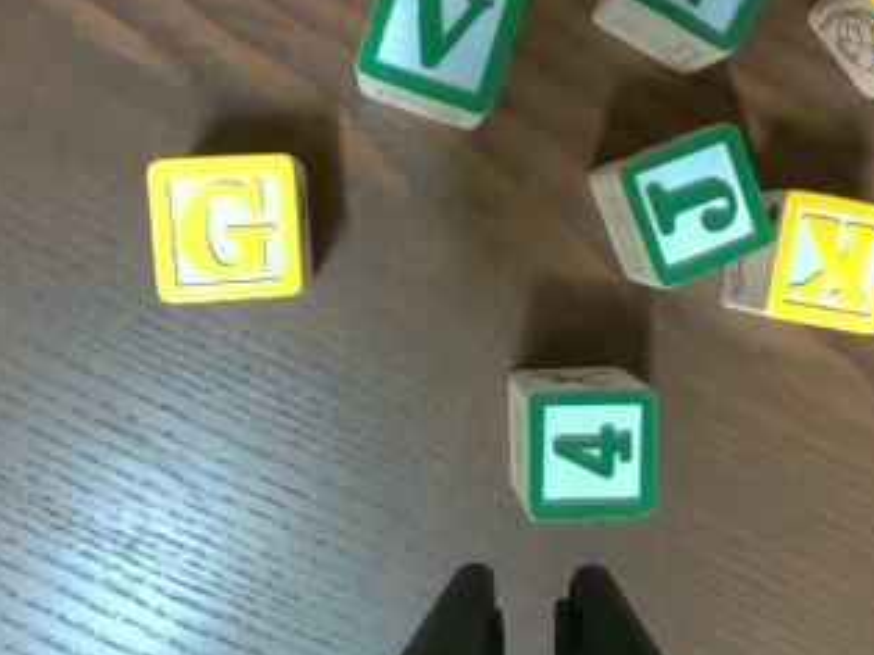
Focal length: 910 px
In standard image pixel coordinates, would the check x(the yellow-faced wooden cube at (228, 201)) > x(the yellow cube at (814, 281)) pass?
Options: no | yes
no
If this photo were rotated a quarter turn anticlockwise, which part would the yellow cube at (814, 281) end up in, top or bottom?
Options: top | bottom
top
If the two vertical halves of the frame changed places, would the yellow-faced wooden cube at (228, 201) be found to the left of the centre line?
Options: no | yes
no
